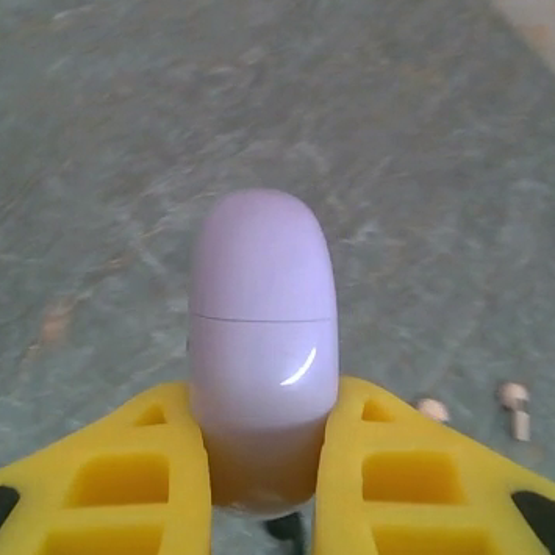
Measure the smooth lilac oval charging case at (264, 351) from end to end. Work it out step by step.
Real size ≈ 4.3 cm
Endpoints: (264, 189), (264, 516)
Size in pixels = 516 - 189 = 327 px
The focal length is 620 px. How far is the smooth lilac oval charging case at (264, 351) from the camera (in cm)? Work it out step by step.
Distance = focal length * real size / size in pixels = 620 * 4.3 / 327 = 8.2 cm
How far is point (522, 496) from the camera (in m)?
0.060
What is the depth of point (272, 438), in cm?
7.3
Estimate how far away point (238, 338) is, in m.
0.075
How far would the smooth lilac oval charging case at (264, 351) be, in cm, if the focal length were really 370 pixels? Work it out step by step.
Distance = focal length * real size / size in pixels = 370 * 4.3 / 327 = 4.9 cm
